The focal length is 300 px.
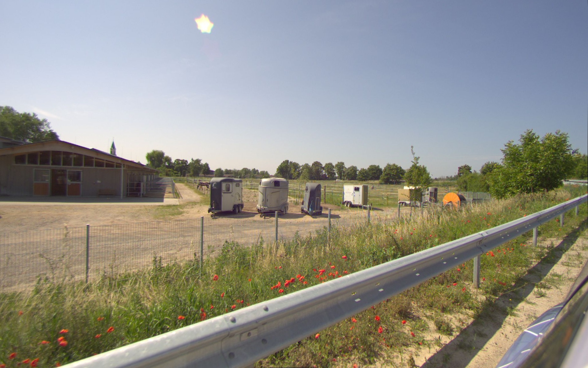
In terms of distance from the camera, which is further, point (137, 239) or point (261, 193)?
point (261, 193)

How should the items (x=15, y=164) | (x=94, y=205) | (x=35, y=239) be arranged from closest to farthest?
(x=35, y=239) → (x=94, y=205) → (x=15, y=164)

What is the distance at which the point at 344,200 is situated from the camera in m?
36.6

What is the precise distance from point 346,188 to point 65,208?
27.3 meters

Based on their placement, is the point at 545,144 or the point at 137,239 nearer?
the point at 137,239

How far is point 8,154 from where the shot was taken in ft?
89.1

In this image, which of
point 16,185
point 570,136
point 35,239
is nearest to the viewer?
point 35,239

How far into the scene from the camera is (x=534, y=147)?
750 inches

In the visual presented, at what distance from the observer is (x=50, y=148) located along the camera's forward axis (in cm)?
2831

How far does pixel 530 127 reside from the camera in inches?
778

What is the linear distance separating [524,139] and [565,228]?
13738 millimetres

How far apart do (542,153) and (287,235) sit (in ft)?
53.5

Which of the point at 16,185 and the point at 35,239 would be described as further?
the point at 16,185

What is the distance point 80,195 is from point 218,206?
767 inches

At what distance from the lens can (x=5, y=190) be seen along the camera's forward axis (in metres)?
29.6

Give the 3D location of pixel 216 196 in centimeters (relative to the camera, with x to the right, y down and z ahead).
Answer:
(-529, 109, 2197)

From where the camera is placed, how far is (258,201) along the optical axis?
930 inches

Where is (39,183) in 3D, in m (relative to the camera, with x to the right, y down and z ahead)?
(-25.05, 0.30, 30.39)

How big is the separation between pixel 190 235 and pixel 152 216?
8078 mm

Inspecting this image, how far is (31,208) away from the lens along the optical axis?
2327cm

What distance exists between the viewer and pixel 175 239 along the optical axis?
1403cm

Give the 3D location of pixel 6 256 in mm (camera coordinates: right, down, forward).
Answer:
(-9669, 2487, 10384)

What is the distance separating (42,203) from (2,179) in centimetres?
787
